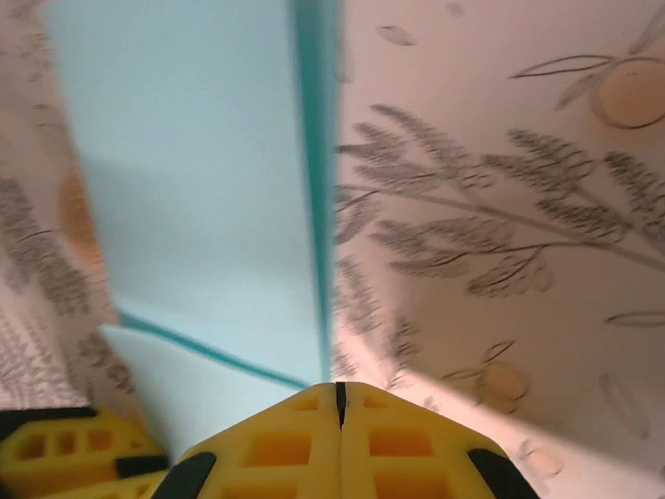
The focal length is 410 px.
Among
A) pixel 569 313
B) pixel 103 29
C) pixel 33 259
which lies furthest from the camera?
pixel 33 259

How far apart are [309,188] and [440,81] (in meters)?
0.039

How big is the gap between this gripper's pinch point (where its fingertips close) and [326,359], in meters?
0.022

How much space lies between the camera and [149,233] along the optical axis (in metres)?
0.142

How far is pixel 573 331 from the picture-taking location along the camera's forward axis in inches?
3.09

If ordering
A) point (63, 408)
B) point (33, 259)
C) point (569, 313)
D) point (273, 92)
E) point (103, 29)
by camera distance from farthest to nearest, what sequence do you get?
1. point (33, 259)
2. point (63, 408)
3. point (103, 29)
4. point (273, 92)
5. point (569, 313)

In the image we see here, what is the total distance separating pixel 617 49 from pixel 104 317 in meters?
0.196

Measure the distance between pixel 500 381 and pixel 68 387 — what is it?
234mm

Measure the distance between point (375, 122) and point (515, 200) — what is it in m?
0.033

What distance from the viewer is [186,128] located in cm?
11.8

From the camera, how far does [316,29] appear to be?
0.089 metres

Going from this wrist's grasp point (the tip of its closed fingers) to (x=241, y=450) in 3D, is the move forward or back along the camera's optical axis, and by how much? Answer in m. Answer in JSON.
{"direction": "back", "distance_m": 0.030}

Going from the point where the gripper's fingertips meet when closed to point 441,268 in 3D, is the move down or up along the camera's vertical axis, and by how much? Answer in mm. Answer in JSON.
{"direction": "up", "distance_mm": 31}

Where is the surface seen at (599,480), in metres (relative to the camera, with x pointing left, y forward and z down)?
(-0.055, 0.084, 0.048)

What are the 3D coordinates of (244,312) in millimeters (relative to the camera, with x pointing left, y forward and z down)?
(28, 127, 20)

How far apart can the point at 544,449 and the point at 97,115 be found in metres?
0.165

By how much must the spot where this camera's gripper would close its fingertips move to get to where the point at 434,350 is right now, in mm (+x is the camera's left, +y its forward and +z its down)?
(-22, 3, -12)

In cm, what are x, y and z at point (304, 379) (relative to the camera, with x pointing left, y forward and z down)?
(0.9, 12.1, 3.9)

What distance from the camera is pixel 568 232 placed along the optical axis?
7.4 cm

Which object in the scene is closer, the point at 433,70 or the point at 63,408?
the point at 433,70

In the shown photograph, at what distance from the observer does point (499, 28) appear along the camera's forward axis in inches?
2.79

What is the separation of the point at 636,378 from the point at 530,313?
0.070ft

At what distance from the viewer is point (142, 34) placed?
0.383 ft

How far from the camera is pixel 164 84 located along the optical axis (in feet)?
0.387

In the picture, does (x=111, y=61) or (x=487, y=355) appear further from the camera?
(x=111, y=61)

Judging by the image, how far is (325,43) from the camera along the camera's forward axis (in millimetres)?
89

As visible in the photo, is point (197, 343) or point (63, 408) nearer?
point (197, 343)
